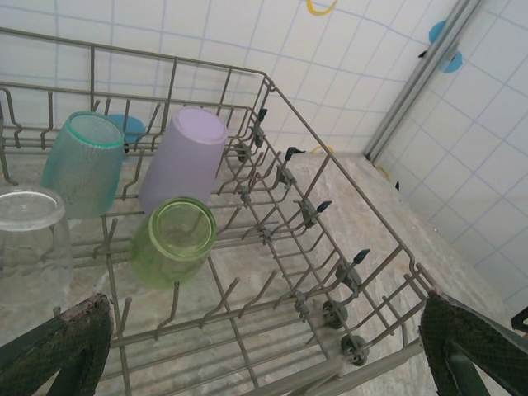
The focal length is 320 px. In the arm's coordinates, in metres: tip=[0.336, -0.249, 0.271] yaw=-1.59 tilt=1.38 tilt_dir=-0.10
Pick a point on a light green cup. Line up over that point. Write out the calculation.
Light green cup: pixel (173, 240)
Going straight down, the gripper lands: below the picture
Error right in the picture ≈ -0.036 m
Error up in the picture ≈ 0.153 m
Picture right, in the arm's axes = (cos(yaw), sin(yaw)) = (cos(-1.59), sin(-1.59)) = (-0.019, -1.000)
Picture up, in the arm's axes = (-sin(yaw), cos(yaw)) = (1.000, -0.019)
Move = error right × picture right + error up × picture up = -0.036 × (-0.019, -1.000) + 0.153 × (1.000, -0.019) = (0.154, 0.033) m
Goal = tip + move = (0.336, -0.249) + (0.154, 0.033) = (0.490, -0.216) m
Length of the move = √(0.154² + 0.033²) = 0.157 m
Lined up before the move (within 0.02 m)? 0.157 ≥ 0.02, so no
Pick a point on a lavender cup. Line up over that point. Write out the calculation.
Lavender cup: pixel (187, 155)
Going straight down, the gripper lands: below the picture
Error right in the picture ≈ -0.044 m
Error up in the picture ≈ 0.230 m
Picture right, in the arm's axes = (cos(yaw), sin(yaw)) = (cos(-1.59), sin(-1.59)) = (-0.019, -1.000)
Picture up, in the arm's axes = (-sin(yaw), cos(yaw)) = (1.000, -0.019)
Move = error right × picture right + error up × picture up = -0.044 × (-0.019, -1.000) + 0.230 × (1.000, -0.019) = (0.231, 0.040) m
Goal = tip + move = (0.336, -0.249) + (0.231, 0.040) = (0.567, -0.209) m
Length of the move = √(0.231² + 0.040²) = 0.234 m
Lined up before the move (within 0.02 m)? 0.234 ≥ 0.02, so no
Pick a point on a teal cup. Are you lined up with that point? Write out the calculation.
Teal cup: pixel (80, 162)
Going straight down, the gripper lands: below the picture
Error right in the picture ≈ -0.141 m
Error up in the picture ≈ 0.210 m
Picture right, in the arm's axes = (cos(yaw), sin(yaw)) = (cos(-1.59), sin(-1.59)) = (-0.019, -1.000)
Picture up, in the arm's axes = (-sin(yaw), cos(yaw)) = (1.000, -0.019)
Move = error right × picture right + error up × picture up = -0.141 × (-0.019, -1.000) + 0.210 × (1.000, -0.019) = (0.213, 0.137) m
Goal = tip + move = (0.336, -0.249) + (0.213, 0.137) = (0.549, -0.112) m
Length of the move = √(0.213² + 0.137²) = 0.253 m
Lined up (within 0.02 m)? 0.253 ≥ 0.02, so no
